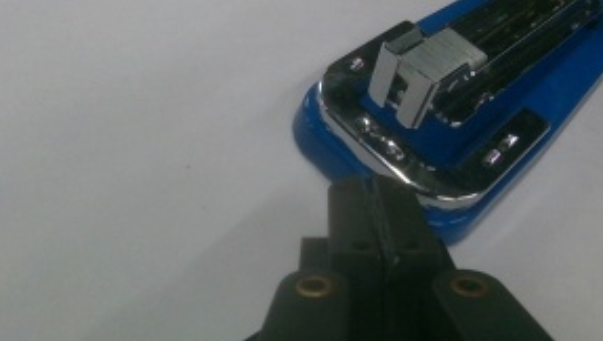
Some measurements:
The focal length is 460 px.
between point (230,190) and point (307,89) which is further from camera -> Point (307,89).
What's the distance to the stapler at pixel (480,91) from the camera position? (Unit: cm) -> 11.1 cm.
How far into the scene is point (425,179), counting from the camera? (Unit: cm) -> 10.8 cm.
From this vantage point, how far off is point (190,43)? (Unit: cm) -> 14.7 cm.
distance camera point (566,28)
(Unit: cm) -> 13.2 cm.
distance camera point (366,156)
(Unit: cm) -> 11.3 cm.
So how far away from us is point (368,171) in this picture? (Unit: cm) -> 11.4 cm.
